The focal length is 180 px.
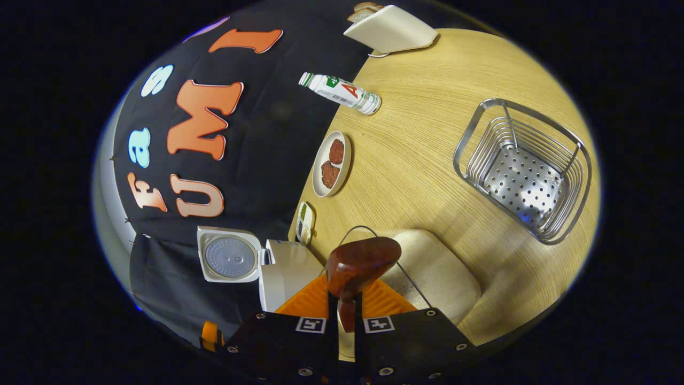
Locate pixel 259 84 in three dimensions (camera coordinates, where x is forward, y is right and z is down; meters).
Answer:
(0.439, -0.311, -0.460)

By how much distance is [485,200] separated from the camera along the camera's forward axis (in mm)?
144

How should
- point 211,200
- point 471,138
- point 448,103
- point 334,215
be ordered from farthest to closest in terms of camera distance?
point 211,200 → point 334,215 → point 448,103 → point 471,138

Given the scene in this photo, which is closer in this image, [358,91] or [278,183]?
[358,91]

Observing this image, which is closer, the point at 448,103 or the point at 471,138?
the point at 471,138

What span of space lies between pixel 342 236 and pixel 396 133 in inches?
11.47

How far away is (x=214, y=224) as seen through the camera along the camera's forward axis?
27.25 inches

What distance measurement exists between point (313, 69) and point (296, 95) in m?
0.14

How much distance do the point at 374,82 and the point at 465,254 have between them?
0.50 meters

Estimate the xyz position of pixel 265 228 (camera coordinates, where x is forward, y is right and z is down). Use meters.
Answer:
(0.879, -0.445, 0.211)

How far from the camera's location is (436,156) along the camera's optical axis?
0.701ft

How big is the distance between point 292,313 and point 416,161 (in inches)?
10.44

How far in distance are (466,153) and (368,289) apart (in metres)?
0.21

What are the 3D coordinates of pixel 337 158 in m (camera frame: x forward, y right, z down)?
(0.463, -0.020, -0.116)

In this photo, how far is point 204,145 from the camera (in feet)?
1.63

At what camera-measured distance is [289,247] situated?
0.46 meters

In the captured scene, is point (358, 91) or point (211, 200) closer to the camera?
point (358, 91)

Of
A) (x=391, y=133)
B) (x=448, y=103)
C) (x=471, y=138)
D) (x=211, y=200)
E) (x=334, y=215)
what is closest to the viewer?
(x=471, y=138)

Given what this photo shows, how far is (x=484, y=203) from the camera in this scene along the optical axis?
144mm

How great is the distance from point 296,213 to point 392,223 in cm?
66.9

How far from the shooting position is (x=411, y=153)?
10.20 inches

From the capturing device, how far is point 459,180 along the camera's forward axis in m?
0.18

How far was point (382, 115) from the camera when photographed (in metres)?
0.34
